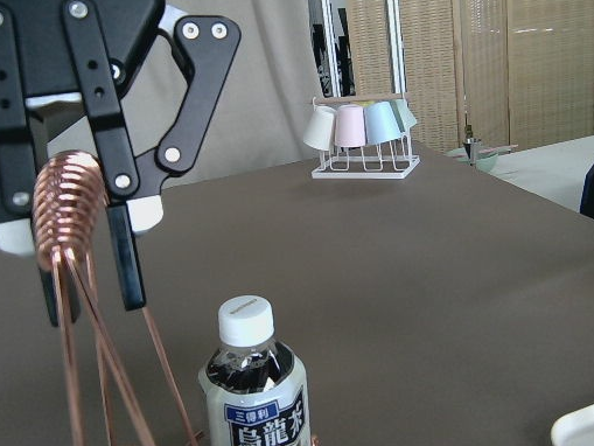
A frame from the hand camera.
the spot at 417,218 camera range: 0.95 m
the spot at 311,168 z-depth: 1.36 m
the spot at 311,168 / the spot at 558,160 distance: 0.67 m
the spot at 463,387/the spot at 346,215 closer to camera: the spot at 463,387
camera range to the spot at 431,119: 1.93 m
the spot at 558,160 camera depth: 1.43 m
